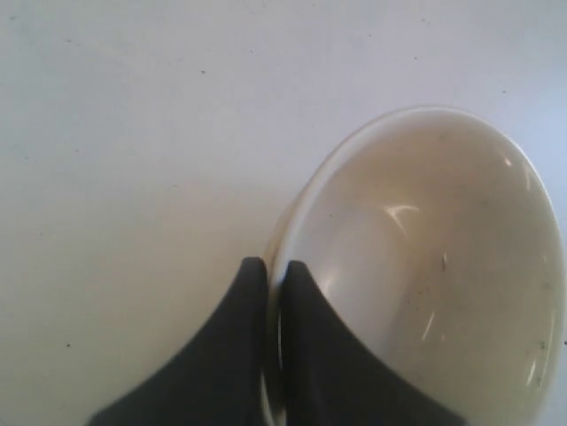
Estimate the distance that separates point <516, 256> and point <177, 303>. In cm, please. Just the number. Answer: 13.3
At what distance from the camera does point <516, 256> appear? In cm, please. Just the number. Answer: 16.8
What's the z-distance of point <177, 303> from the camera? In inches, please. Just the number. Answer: 6.9
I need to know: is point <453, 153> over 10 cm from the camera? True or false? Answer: true
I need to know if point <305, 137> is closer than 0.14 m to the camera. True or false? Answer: false
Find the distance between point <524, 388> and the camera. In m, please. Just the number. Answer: 0.157
